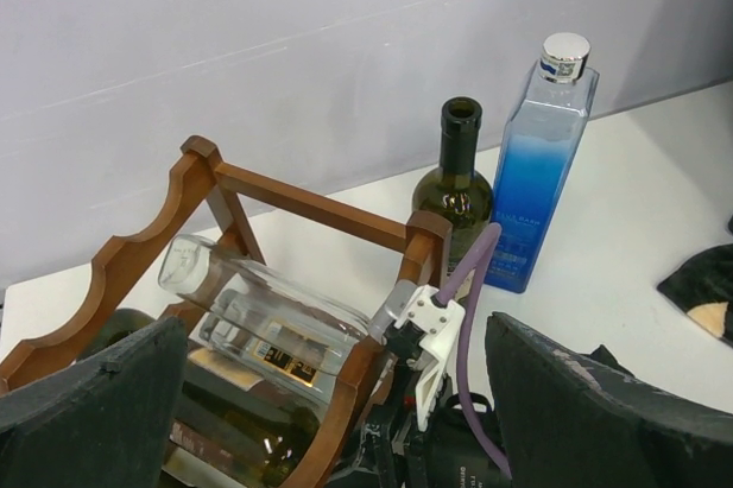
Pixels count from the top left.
**Question:** What would you say the width of the blue bottle is, in centimetres? Roughly is fine.
**Answer:** roughly 6 centimeters

**Question:** Can you tell how far the blue bottle is from the camera, in centimetres? Roughly is fine.
**Answer:** roughly 44 centimeters

**Question:** Estimate how far from the lens the wine rack is. Measure in centimetres. Roughly is fine.
**Answer:** roughly 38 centimeters

